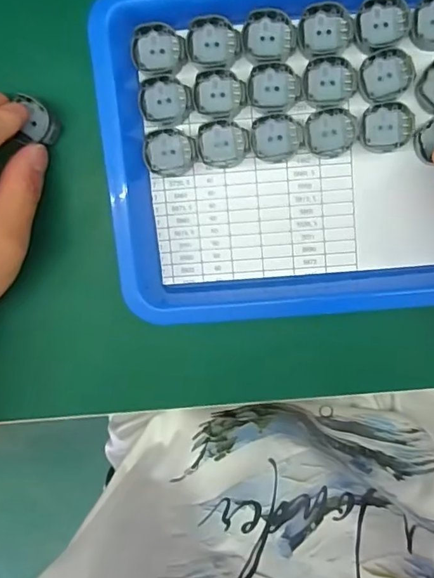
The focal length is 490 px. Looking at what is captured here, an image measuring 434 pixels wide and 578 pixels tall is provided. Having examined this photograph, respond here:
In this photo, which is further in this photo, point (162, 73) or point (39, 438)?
point (39, 438)

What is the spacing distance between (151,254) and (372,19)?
17.2 centimetres

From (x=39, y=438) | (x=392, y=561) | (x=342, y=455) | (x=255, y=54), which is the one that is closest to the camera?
(x=392, y=561)

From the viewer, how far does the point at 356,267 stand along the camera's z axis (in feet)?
0.883

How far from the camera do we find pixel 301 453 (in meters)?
0.292

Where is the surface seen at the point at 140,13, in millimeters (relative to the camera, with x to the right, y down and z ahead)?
(-38, -142, 249)

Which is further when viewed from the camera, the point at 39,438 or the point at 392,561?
the point at 39,438

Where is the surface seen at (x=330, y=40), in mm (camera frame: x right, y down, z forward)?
(60, -131, 244)

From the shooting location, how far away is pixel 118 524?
0.295 metres

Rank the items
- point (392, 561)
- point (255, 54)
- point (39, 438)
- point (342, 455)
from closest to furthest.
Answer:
point (392, 561), point (255, 54), point (342, 455), point (39, 438)

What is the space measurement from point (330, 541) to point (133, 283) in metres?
0.166

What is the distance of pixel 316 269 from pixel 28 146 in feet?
0.561

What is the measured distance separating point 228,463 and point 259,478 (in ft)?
0.081

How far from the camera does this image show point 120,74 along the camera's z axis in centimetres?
25.5

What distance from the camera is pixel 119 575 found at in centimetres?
25.9

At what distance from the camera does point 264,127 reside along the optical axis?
25.7 cm

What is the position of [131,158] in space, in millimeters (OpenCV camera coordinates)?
(-45, -71, 265)

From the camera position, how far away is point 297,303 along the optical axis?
0.889 ft

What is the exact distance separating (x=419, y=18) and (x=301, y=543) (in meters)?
0.277

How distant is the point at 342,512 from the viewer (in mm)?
253

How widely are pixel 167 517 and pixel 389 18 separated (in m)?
0.302

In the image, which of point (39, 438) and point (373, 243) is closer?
point (373, 243)

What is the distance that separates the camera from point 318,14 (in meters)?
0.242
